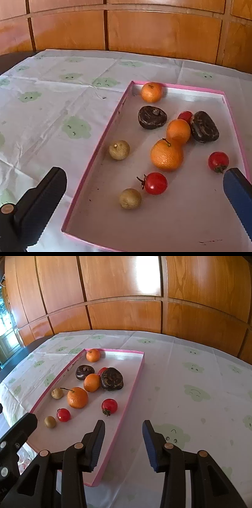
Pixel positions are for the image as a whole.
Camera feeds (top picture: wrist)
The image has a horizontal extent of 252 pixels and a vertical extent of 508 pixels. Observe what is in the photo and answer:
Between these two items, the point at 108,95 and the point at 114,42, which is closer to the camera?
the point at 108,95

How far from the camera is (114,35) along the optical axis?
0.583m

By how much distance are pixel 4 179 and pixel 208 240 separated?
0.909ft

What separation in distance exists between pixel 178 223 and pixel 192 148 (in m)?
0.117

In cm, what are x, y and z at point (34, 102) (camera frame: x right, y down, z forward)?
(-20.4, -4.7, 38.2)

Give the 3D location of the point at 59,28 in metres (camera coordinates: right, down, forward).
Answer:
(-0.271, -0.372, 0.631)

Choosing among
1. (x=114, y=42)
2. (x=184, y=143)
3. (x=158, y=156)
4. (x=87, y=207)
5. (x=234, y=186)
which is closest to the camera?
(x=234, y=186)

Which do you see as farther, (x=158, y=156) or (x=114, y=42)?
(x=114, y=42)

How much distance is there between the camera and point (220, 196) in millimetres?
199

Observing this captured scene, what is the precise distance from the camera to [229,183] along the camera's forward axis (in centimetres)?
9.6

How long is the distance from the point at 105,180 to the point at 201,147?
0.146 meters

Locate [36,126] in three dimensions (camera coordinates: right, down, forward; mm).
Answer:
(-167, 2, 322)

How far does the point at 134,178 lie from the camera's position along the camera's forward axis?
0.229 meters

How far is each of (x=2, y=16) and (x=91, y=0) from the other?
1.753 feet

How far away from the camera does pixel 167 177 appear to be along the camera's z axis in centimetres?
22.8

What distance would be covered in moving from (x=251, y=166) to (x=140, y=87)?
0.248m

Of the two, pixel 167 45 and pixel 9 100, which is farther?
pixel 167 45

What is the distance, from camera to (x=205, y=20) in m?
0.453

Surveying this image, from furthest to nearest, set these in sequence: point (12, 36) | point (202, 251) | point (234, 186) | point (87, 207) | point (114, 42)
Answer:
1. point (12, 36)
2. point (114, 42)
3. point (87, 207)
4. point (202, 251)
5. point (234, 186)

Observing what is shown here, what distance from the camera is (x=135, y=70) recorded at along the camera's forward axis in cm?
46.8

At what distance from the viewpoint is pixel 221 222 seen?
0.173m

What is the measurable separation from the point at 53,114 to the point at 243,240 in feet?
1.189

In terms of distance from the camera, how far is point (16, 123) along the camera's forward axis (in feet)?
1.081
